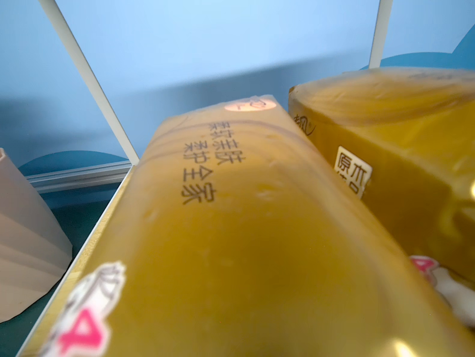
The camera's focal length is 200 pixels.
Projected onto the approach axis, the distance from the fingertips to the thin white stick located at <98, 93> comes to fifteen centimetres.
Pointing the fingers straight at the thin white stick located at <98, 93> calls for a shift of fourteen centimetres to the left and seven centimetres up.
